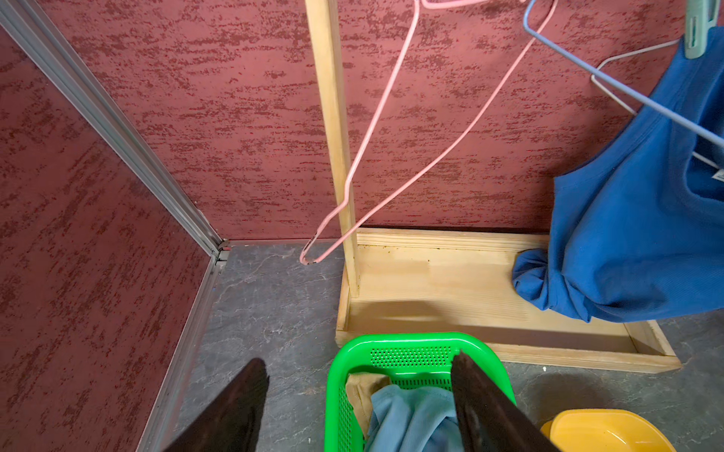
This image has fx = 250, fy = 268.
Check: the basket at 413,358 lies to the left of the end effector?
no
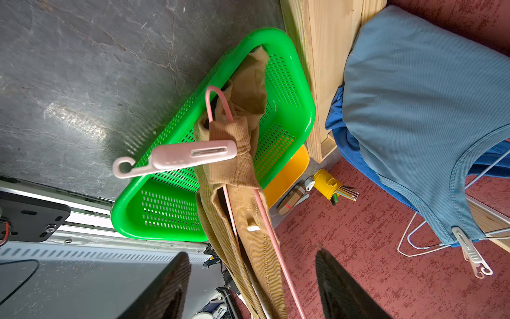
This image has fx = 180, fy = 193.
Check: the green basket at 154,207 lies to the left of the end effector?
yes
